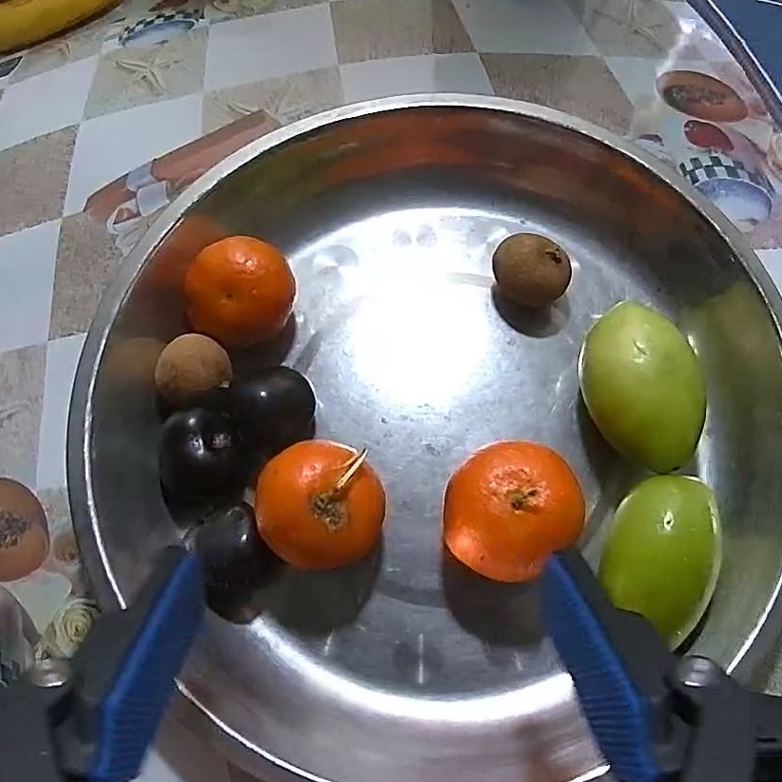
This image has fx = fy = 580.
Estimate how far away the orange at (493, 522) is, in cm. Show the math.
Actual size ≈ 3.9 cm
Edge pixels: (454, 556), (565, 462)
Size in the image = √((565 − 454)² + (556 − 462)²) = 145 px
Distance = focal length × actual size ÷ size in the image = 580 × 3.9 ÷ 145 = 15.6 cm
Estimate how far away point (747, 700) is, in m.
0.063
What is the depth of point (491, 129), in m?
0.193
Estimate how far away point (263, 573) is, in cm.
16.4
